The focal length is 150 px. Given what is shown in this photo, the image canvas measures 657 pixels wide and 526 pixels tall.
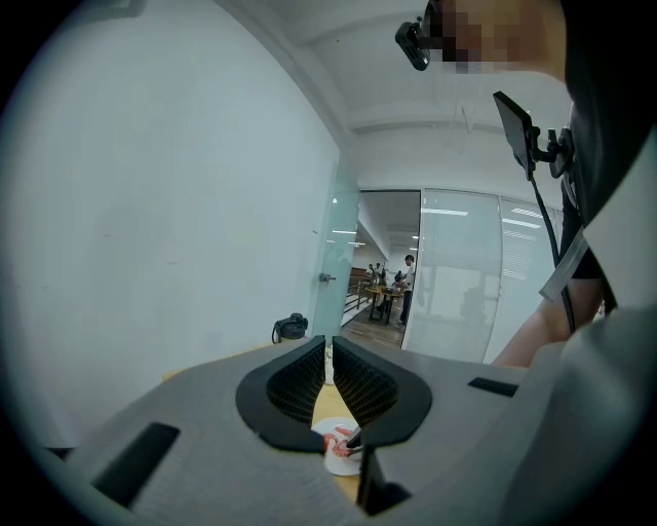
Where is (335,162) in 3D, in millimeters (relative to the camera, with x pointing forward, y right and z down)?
(1570, 67, -1107)

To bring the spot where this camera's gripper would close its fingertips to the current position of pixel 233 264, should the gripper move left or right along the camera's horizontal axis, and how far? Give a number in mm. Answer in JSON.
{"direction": "left", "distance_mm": 521}

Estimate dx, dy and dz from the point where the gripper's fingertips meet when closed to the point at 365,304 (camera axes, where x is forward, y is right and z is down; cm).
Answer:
(411.6, 103.2, 118.2)

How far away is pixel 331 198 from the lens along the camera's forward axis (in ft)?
5.191

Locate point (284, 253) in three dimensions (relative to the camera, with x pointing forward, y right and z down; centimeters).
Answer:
(109.9, -32.2, -5.7)

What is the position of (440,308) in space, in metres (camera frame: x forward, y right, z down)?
(1.669, 1.415, 0.606)

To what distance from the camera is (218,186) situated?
0.608 m

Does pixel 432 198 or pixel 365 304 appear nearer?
pixel 432 198

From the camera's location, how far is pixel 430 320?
1.710m

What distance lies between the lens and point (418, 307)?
1785 mm

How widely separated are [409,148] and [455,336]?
277.1 cm

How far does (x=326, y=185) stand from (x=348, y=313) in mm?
2782

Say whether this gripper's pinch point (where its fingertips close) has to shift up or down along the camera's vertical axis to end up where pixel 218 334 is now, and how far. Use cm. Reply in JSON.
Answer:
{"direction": "down", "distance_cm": 34.3}

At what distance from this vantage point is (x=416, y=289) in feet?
5.954

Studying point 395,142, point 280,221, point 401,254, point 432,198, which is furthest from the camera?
point 401,254

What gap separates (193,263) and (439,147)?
10.149 feet

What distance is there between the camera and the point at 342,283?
1.952 m

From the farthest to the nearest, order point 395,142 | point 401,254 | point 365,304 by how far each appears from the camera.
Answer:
point 365,304 → point 401,254 → point 395,142

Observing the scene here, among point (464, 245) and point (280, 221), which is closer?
point (280, 221)

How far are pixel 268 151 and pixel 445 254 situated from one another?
2.138m

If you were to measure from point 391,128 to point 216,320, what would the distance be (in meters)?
3.328

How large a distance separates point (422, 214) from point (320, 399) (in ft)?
7.261

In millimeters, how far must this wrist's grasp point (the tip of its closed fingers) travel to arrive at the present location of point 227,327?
908

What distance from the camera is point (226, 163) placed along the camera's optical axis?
0.613 m

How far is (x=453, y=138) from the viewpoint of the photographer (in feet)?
5.323

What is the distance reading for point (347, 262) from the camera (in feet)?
6.624

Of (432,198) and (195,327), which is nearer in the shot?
(195,327)
